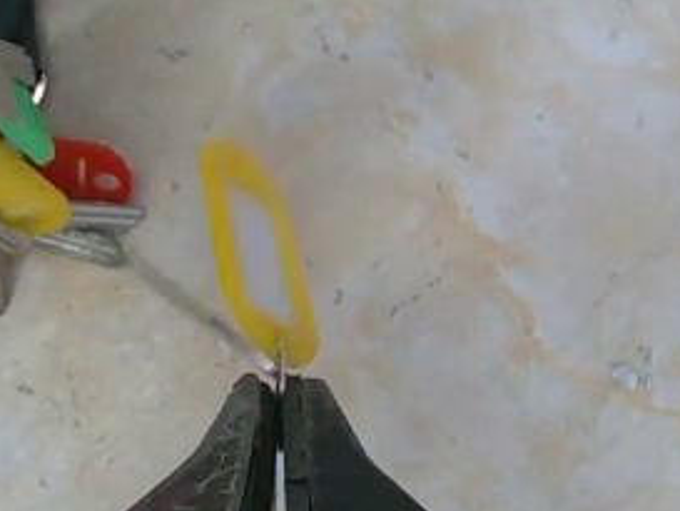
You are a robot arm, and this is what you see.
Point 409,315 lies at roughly 24.0 cm from the camera.
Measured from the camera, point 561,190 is 24.6 cm away.
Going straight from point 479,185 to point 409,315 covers 3.7 cm.
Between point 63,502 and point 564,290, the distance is 13.1 cm.
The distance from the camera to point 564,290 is 24.3 cm.
